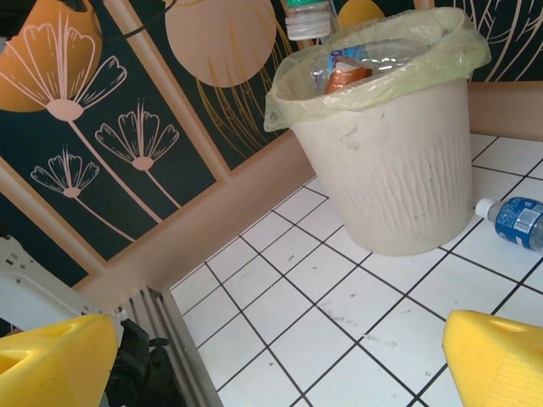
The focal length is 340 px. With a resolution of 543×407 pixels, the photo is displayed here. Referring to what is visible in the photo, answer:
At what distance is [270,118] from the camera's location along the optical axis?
19.25 inches

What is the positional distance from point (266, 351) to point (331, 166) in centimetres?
29.7

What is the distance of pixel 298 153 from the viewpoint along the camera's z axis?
2.952 feet

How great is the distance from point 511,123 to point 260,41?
54.7cm

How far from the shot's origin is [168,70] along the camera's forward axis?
0.69m

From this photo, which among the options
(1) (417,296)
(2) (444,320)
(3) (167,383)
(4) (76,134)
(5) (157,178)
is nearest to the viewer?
(2) (444,320)

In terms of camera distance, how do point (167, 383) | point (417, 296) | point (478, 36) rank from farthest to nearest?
1. point (167, 383)
2. point (417, 296)
3. point (478, 36)

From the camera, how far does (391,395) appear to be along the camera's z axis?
0.39 meters

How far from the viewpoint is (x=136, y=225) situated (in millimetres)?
747

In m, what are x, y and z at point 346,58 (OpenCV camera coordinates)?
(0.107, -0.210, 0.473)

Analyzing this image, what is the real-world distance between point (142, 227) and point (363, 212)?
49.8 cm

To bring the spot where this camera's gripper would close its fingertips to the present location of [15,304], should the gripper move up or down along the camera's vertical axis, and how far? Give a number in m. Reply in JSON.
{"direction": "down", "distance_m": 0.074}

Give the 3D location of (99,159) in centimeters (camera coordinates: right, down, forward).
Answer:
(-34.7, -9.6, 67.3)

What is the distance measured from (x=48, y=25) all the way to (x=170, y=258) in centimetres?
51.6

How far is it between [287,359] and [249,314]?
12.1 cm

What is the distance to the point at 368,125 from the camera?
0.39 m

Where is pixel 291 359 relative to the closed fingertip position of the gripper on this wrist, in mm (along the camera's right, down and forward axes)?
(27, 187, 393)

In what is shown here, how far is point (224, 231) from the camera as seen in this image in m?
0.86

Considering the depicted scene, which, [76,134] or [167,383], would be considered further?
[76,134]

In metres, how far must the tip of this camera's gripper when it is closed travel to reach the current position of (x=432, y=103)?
0.35

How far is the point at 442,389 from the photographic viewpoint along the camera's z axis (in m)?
0.37

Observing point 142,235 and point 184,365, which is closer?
point 184,365

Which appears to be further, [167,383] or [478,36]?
[167,383]

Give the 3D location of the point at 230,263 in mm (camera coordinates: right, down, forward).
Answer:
(-88, 121, 725)

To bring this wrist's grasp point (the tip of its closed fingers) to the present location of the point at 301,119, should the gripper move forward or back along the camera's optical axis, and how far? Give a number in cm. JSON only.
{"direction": "forward", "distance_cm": 33.5}

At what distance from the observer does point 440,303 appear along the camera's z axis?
45.1cm

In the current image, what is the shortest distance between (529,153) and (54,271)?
0.94m
